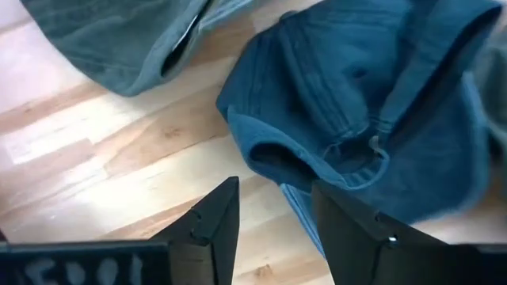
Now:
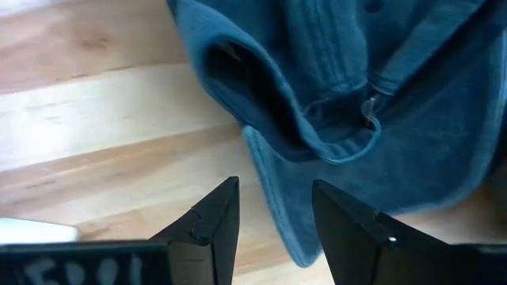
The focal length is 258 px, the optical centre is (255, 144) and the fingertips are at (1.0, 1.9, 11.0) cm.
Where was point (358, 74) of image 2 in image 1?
[359, 123]
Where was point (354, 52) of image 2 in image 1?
[352, 109]
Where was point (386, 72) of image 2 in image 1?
[381, 116]
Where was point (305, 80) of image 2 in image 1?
[320, 132]
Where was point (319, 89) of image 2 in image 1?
[332, 137]
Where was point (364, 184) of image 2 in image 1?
[387, 198]
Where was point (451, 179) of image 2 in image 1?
[459, 186]
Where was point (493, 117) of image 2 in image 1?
[476, 137]
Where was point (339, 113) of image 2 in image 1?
[353, 150]
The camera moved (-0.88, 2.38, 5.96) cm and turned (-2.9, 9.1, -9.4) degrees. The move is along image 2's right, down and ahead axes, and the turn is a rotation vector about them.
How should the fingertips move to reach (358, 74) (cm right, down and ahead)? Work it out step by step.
Same point in image 1: (359, 123)
Lens distortion: small
With the camera's turn undone = (359, 123) rotated by (2.9, -9.1, 9.4) degrees = (317, 124)
Shift in y = 124 − 74 = 50 px
Pixels from centre = 124 − 144 = -20 px
Depth = (focal length × move down − pixels from centre × move ahead) ÷ shift = (258 × 2.38 − (-20) × 5.96) ÷ 50 = (614.04 − (-119.2)) ÷ 50 = 733.24 ÷ 50 = 14.7 cm
Right of the camera = (x − centre x) × depth ÷ focal length = (358 − 255) × 14.7 ÷ 258 = 5.9 cm
Down from the camera = (y − centre y) × depth ÷ focal length = (74 − 144) × 14.7 ÷ 258 = -4.0 cm
From the fingertips = (right, down, depth) − fingertips = (5.9, -4.0, 14.7) − (1.0, 1.9, 11.0) = (4.9, -5.9, 3.7) cm
Between the fingers? no
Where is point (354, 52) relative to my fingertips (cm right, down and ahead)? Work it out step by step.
Same point in image 1: (352, 109)
Lens distortion: small
With the camera's turn undone = (352, 109) rotated by (2.9, -9.1, 9.4) degrees = (313, 110)
Shift in y = 110 − 52 = 58 px
Pixels from centre = 110 − 144 = -34 px
Depth = (focal length × move down − pixels from centre × move ahead) ÷ shift = (258 × 2.38 − (-34) × 5.96) ÷ 58 = (614.04 − (-202.64)) ÷ 58 = 816.68 ÷ 58 = 14.1 cm
Right of the camera = (x − centre x) × depth ÷ focal length = (354 − 255) × 14.1 ÷ 258 = 5.4 cm
Down from the camera = (y − centre y) × depth ÷ focal length = (52 − 144) × 14.1 ÷ 258 = -5.0 cm
From the fingertips = (right, down, depth) − fingertips = (5.4, -5.0, 14.1) − (1.0, 1.9, 11.0) = (4.4, -6.9, 3.1) cm
Between the fingers? no
